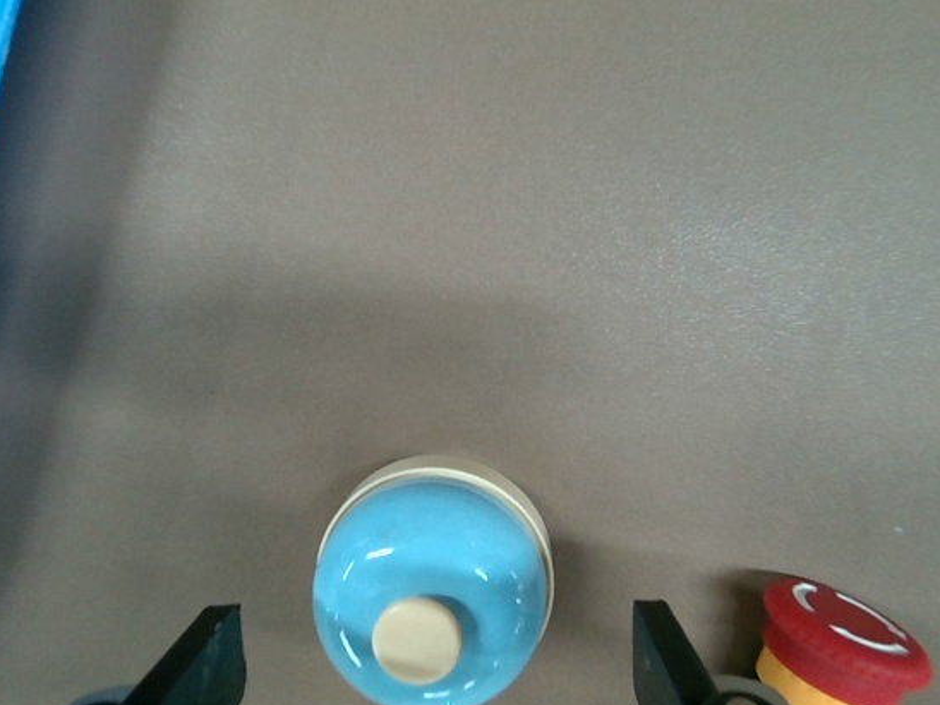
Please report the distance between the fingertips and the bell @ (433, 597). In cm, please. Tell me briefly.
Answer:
2.0 cm away.
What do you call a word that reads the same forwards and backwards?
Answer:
A palindrome
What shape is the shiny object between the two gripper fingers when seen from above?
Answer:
It looks round, with a smaller round knob on top.
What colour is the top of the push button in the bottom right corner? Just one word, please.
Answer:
Red
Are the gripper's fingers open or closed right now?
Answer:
Open, spread apart
